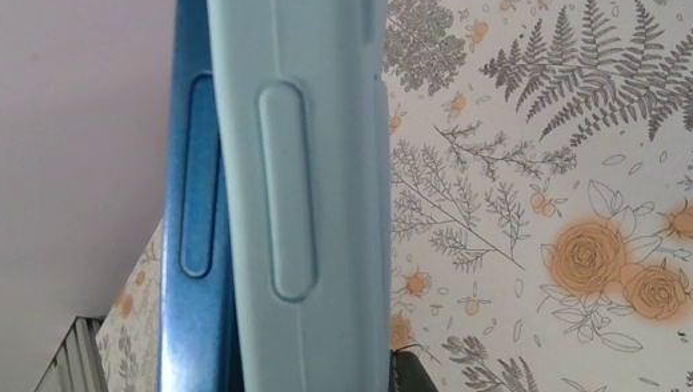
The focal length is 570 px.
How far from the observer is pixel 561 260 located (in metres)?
0.324

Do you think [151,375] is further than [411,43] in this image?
Yes

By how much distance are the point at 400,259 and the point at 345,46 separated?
0.374 m

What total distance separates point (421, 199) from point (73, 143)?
458mm

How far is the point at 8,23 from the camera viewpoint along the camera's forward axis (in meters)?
0.582

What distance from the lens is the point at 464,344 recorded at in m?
0.353

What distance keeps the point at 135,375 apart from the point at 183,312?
64.3 centimetres

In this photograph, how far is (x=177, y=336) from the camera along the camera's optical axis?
0.062m

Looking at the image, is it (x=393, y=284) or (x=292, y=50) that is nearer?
(x=292, y=50)

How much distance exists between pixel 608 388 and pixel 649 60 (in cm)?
18.3

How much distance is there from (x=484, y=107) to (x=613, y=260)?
0.144 m

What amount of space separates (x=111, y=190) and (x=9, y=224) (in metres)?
0.119

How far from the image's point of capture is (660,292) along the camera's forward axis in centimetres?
28.2

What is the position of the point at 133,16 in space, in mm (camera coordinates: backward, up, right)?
(-636, 200, -237)

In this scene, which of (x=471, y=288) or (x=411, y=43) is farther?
(x=411, y=43)

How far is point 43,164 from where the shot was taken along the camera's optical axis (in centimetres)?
66.7

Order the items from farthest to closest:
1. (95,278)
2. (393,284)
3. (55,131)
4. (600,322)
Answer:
(95,278)
(55,131)
(393,284)
(600,322)

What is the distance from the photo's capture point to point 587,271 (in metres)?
0.312

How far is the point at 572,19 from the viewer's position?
36.8cm

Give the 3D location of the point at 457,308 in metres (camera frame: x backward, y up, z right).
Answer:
(-0.364, -0.072, 0.071)

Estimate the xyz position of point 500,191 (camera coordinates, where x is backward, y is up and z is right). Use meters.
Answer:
(-0.368, 0.003, 0.099)

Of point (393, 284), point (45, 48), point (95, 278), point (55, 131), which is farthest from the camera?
point (95, 278)

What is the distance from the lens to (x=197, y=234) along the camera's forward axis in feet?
0.202
